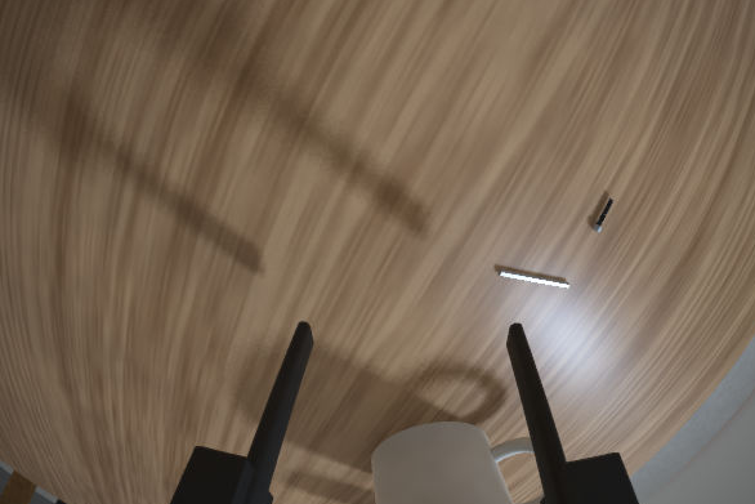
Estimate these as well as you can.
The in-plane displacement between the gripper axis and the bolt at 599,222 amounts to 8.7 cm to the right and 2.8 cm up.
For the jaws to point directly at the mug at 446,477, the camera frame direction is down.
The arm's lateral step to align the jaws with the driver bit at 532,279 is 5.5 cm to the right.
Seen from the wrist camera, the mug at 446,477 is offset from the fingertips by 1.8 cm to the right.
Only counting the approach direction, the driver bit at 532,279 is forward of the fingertip plane by 3.5 cm.
Point 353,103 is positioned to the gripper's left.
The distance separating point 159,19 from the fingertips is 15.1 cm.
Relative to my fingers, point 452,103 is on my right.
